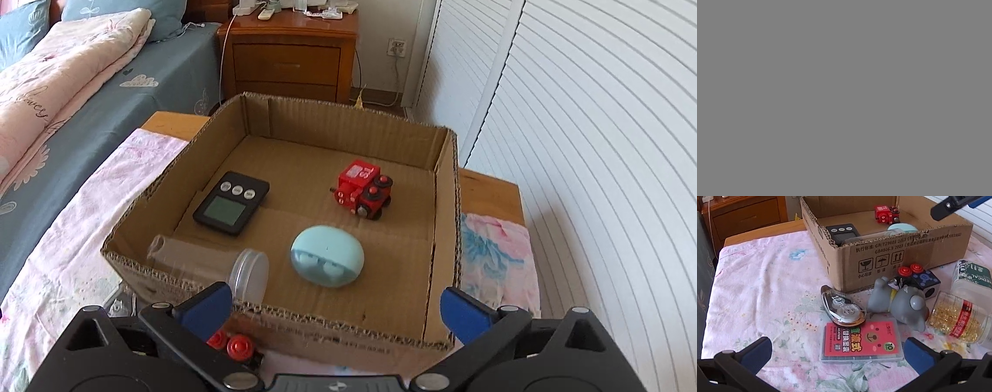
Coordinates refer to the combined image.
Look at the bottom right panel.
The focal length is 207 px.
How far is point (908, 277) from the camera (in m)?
0.266
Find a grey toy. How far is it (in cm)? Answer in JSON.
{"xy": [901, 302], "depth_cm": 21.7}
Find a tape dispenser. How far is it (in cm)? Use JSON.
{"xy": [843, 308], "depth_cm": 23.6}
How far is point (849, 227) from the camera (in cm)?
36.8
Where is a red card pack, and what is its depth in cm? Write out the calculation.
Location: (863, 341)
Endpoints: (823, 341), (899, 339)
Apparent size = √((899 − 823)² + (341 − 339)²) = 76 px
Physical size ≈ 8.3 cm
Depth = focal length × physical size / apparent size = 207 × 8.3 / 76 = 22.6 cm
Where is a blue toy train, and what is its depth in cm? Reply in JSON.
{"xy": [921, 279], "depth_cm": 25.9}
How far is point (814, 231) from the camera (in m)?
0.319
